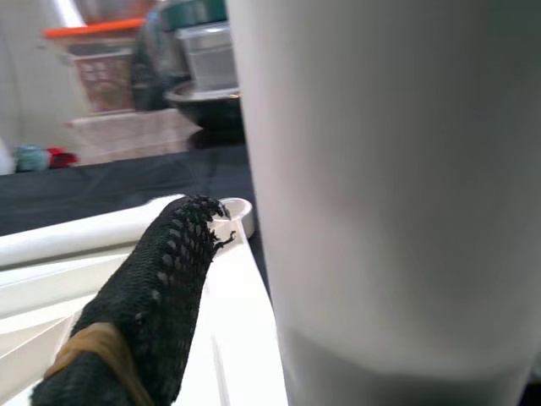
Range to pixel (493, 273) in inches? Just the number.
1.8
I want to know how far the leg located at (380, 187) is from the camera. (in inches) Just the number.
1.7
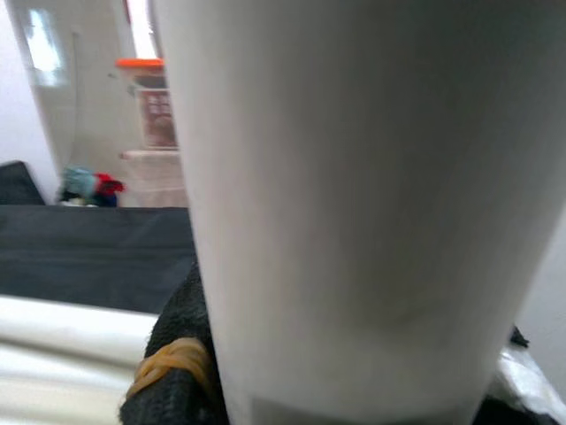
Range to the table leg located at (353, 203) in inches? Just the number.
1.8
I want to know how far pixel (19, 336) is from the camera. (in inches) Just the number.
10.8
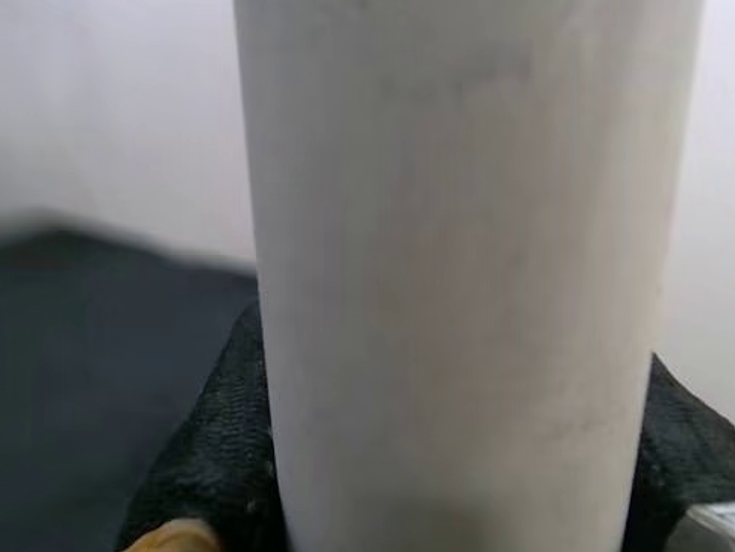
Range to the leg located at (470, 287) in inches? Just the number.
2.2
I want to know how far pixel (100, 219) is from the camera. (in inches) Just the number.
31.2
